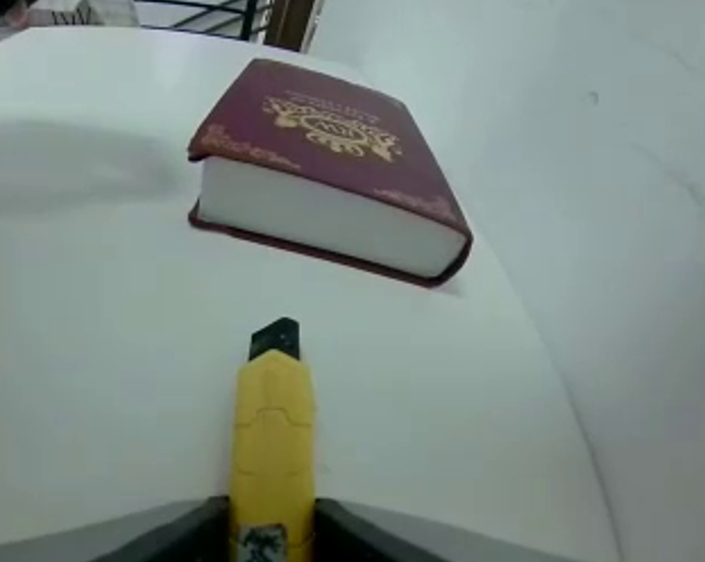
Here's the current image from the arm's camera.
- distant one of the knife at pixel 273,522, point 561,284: point 561,284
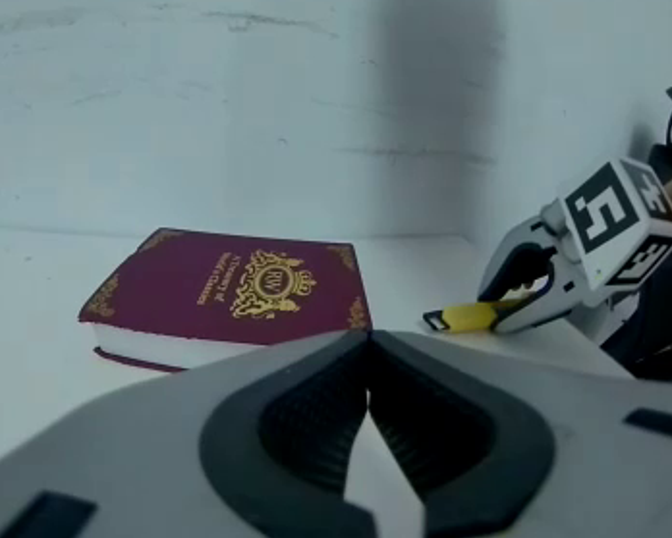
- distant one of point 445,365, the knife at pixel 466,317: the knife at pixel 466,317
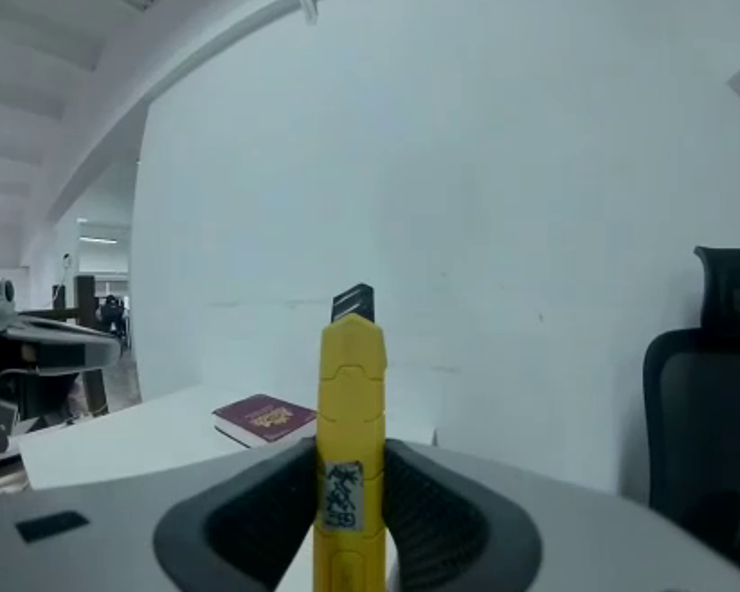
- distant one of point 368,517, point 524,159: point 524,159
